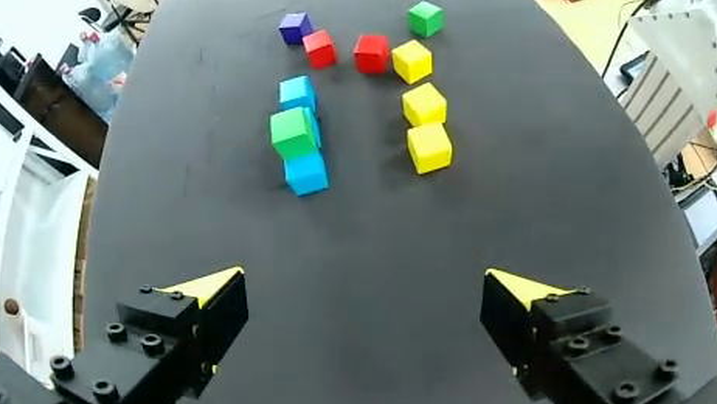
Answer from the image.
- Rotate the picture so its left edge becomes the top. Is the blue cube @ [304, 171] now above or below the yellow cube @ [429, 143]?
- above
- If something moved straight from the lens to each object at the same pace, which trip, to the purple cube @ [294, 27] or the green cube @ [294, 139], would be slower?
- the purple cube
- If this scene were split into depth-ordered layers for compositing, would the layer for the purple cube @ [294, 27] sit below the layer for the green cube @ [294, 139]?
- yes
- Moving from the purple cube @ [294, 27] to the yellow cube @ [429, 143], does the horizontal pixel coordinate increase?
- yes
